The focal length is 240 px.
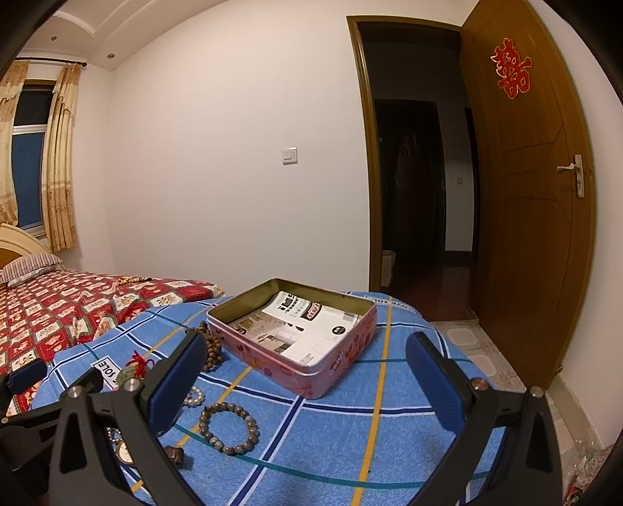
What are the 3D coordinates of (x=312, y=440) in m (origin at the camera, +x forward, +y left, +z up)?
(0.163, -0.007, -0.147)

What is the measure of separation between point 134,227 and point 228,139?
111.3 centimetres

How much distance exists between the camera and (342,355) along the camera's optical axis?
0.237 meters

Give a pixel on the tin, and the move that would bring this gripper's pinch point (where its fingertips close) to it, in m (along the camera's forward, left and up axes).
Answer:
[296, 343], offset (0.177, 0.012, -0.066)

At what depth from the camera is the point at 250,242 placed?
144.3 centimetres

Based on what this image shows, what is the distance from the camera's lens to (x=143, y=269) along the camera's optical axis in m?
1.713

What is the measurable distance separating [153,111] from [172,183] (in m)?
0.682

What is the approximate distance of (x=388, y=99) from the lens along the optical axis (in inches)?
87.92

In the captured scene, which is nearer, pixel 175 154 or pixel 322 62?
pixel 322 62

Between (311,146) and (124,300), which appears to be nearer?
(124,300)

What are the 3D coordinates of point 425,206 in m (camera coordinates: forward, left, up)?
(2.529, -1.439, 0.709)

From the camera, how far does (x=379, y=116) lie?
7.656 feet

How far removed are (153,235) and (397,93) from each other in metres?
3.021

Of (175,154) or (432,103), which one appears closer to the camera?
(175,154)

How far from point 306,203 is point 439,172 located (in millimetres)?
2076

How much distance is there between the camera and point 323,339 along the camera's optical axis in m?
0.307

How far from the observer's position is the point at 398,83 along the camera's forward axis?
6.966 feet

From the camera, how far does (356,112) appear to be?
1.094 metres
